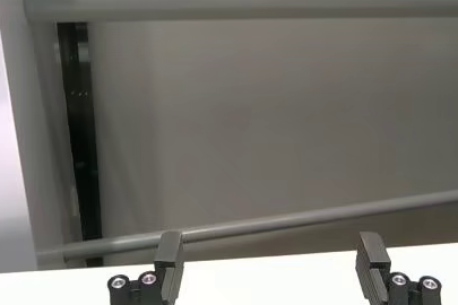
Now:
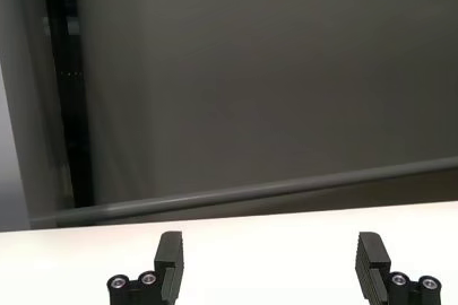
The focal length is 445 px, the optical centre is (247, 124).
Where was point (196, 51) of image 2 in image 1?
[203, 84]
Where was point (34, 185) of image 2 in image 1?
[41, 220]
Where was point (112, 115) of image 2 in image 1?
[120, 147]
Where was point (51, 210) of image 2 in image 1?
[58, 243]
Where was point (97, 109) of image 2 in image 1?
[106, 140]
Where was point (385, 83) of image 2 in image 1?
[391, 114]
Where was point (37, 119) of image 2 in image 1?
[46, 153]
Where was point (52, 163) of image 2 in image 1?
[60, 195]
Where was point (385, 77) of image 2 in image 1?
[391, 109]
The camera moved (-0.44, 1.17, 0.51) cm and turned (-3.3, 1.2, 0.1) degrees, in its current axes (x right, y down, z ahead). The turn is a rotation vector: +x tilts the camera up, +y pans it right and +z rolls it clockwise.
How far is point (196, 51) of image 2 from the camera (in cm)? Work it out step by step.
In image 1: (203, 84)
Lens distortion: small
Without the rotation = (203, 84) rotated by (3.3, -1.2, -0.1) degrees = (193, 58)
Parallax in y = 58 - 51 = 7 px, too small to triangulate
Estimated depth ≈ 80.0 cm
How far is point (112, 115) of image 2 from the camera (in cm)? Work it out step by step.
In image 1: (120, 147)
Lens distortion: small
Without the rotation = (120, 147) rotated by (3.3, -1.2, -0.1) degrees = (110, 122)
Parallax in y = 122 - 115 = 7 px, too small to triangulate
Estimated depth ≈ 81.3 cm
